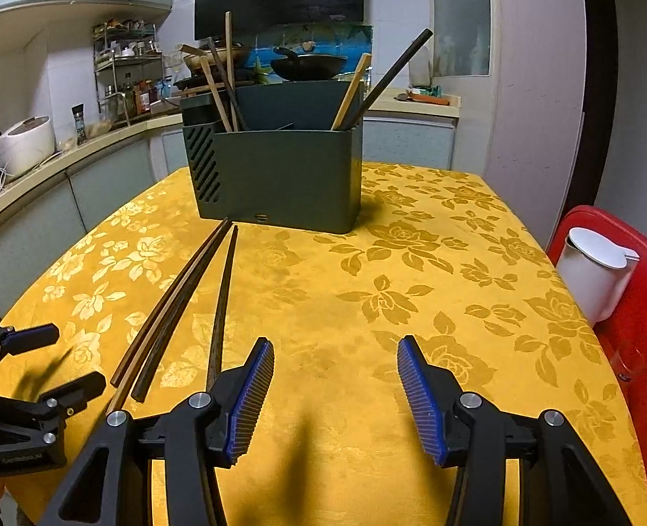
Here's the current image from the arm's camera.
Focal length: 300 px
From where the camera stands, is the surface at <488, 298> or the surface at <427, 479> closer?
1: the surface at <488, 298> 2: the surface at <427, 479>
2

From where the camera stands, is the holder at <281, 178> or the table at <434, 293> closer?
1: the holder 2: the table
2

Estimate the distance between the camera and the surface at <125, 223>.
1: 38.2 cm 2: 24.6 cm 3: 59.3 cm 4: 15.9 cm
1

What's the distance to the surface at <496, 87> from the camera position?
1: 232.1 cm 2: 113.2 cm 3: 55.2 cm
3

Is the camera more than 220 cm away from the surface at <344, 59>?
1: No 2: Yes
1

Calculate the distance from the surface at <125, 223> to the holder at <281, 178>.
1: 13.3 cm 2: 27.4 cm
2

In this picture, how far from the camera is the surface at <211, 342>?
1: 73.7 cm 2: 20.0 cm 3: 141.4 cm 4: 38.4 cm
2

